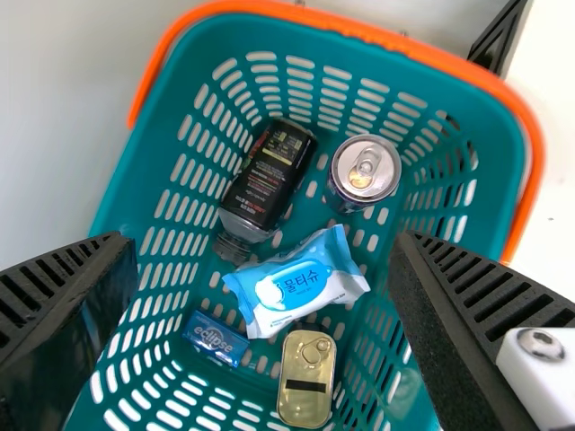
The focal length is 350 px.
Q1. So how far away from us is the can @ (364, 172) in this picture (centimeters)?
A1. It's about 27.9cm away.

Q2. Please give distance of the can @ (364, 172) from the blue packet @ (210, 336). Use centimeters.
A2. approx 26.5cm

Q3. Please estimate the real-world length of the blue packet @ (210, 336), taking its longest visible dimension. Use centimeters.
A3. I'd say 7.5cm.

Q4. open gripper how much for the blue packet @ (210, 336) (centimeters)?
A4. roughly 3.6cm

